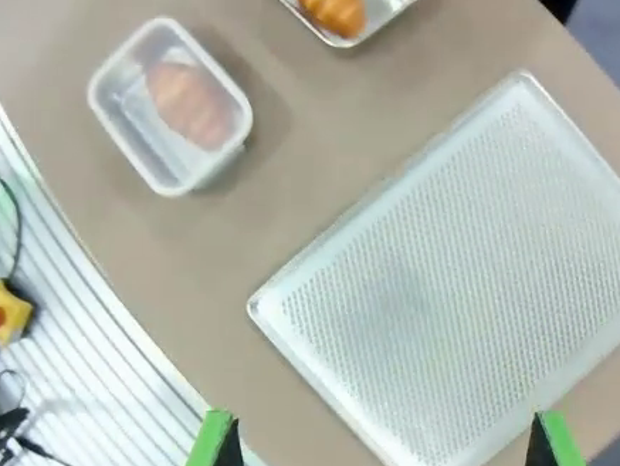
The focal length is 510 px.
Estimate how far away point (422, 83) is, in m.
0.538
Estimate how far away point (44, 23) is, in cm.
54.0
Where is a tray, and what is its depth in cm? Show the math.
Position in the image: (467, 283)
Edges: (384, 188), (562, 394)
Size in pixels = √((562 − 384)² + (394 − 188)²) = 272 px
Actual size ≈ 30.2 cm
Depth = focal length × actual size ÷ size in pixels = 510 × 30.2 ÷ 272 = 56.6 cm
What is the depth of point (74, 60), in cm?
54.2
